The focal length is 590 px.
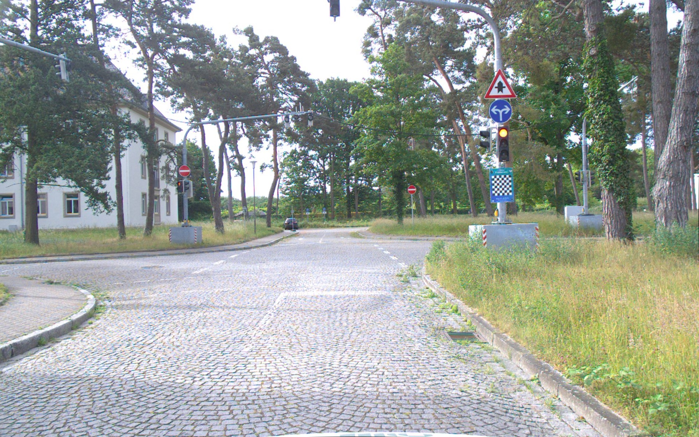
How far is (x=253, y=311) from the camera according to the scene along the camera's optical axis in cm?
955

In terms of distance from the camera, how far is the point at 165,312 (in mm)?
10143

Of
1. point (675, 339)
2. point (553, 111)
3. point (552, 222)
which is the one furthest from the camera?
point (553, 111)

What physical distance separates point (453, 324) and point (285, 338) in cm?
273

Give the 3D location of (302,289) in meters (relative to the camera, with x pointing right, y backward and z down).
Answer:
(-1.11, -12.35, 1.50)

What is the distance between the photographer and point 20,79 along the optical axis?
2800 cm

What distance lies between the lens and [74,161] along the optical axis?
2641cm

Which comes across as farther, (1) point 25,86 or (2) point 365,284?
(1) point 25,86

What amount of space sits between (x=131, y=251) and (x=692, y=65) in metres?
24.3

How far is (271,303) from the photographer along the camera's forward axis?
10386 millimetres

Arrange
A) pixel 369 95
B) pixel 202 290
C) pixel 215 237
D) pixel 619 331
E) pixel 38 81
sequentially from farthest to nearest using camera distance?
pixel 369 95, pixel 215 237, pixel 38 81, pixel 202 290, pixel 619 331

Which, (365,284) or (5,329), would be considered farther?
(365,284)

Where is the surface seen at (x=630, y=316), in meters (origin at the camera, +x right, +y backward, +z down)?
(2.78, -5.94, 0.97)

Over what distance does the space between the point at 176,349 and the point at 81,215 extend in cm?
5283

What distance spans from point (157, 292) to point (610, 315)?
10257 millimetres

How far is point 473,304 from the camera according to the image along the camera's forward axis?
30.7 ft

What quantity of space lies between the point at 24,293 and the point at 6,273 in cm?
810

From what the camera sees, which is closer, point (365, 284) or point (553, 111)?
point (365, 284)

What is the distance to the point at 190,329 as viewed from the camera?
8.29 metres

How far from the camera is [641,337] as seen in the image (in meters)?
5.36

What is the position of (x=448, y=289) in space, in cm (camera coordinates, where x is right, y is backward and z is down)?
(181, -1138, 137)

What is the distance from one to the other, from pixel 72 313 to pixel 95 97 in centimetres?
2618

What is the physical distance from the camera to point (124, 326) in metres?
9.13
